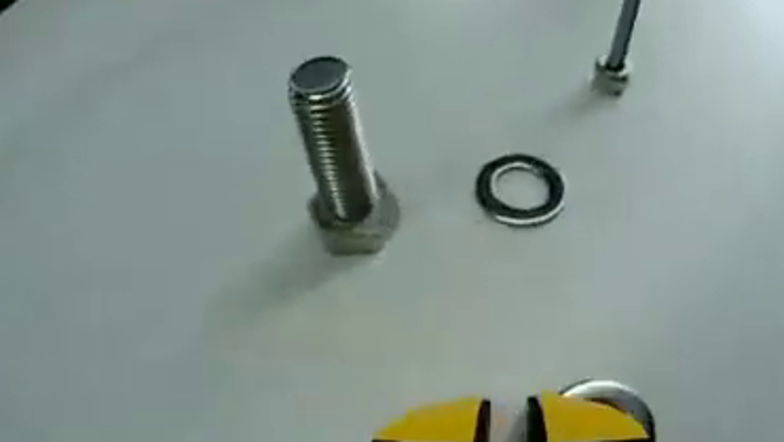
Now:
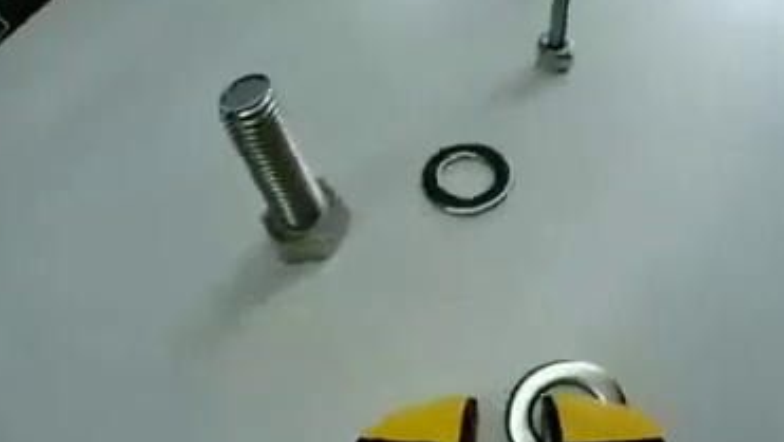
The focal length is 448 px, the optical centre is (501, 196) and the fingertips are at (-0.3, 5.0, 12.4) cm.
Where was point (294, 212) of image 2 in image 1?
[345, 203]
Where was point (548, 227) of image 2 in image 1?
[594, 247]
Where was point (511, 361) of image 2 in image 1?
[547, 372]
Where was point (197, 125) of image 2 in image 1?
[235, 98]
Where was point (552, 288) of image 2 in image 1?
[596, 307]
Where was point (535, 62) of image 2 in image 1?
[592, 81]
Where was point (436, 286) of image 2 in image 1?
[485, 294]
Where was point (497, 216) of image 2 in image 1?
[548, 231]
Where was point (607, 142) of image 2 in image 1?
[657, 170]
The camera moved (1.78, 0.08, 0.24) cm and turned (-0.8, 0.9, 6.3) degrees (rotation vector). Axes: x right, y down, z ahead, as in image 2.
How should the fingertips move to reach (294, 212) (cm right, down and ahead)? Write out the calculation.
Match in image 1: (345, 203)
Lens distortion: too large to triangulate
Depth ≈ 14.4 cm
Right of the camera ≈ -7.2 cm
Down from the camera ≈ 0.5 cm
Offset = (right, down, depth) - fingertips = (-7.2, 0.5, 14.4) - (-0.3, 5.0, 12.4) = (-6.9, -4.5, 2.0) cm
Between the fingers? no
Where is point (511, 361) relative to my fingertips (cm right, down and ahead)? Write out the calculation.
Match in image 1: (547, 372)
Lens distortion: too large to triangulate
Depth ≈ 13.4 cm
Right of the camera ≈ 0.3 cm
Down from the camera ≈ 5.2 cm
Offset = (right, down, depth) - fingertips = (0.3, 5.2, 13.4) - (-0.3, 5.0, 12.4) = (0.6, 0.2, 1.0) cm
Between the fingers? maybe
